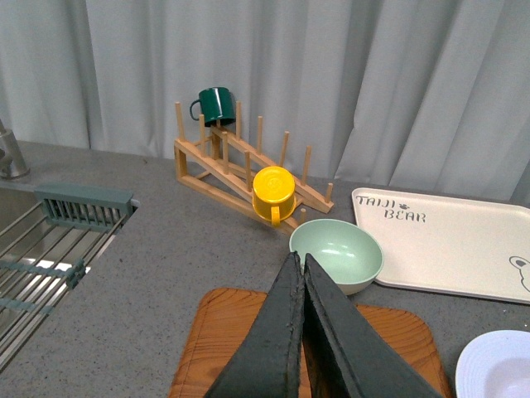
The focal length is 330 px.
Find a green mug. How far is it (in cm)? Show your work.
Position in the image: (214, 99)
Edges: (210, 88), (212, 122)
Size in the image = √((212 - 210)² + (122 - 88)²) = 34 px
True size ≈ 7.1 cm
Distance from the camera = focal length · true size / size in the image = 330 · 7.1 / 34 = 68.9 cm
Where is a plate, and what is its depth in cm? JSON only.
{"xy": [493, 362], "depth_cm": 37.9}
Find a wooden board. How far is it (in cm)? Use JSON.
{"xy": [227, 311], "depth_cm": 43.2}
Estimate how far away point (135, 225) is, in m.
0.590
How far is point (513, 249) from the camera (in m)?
0.598
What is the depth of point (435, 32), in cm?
60.5
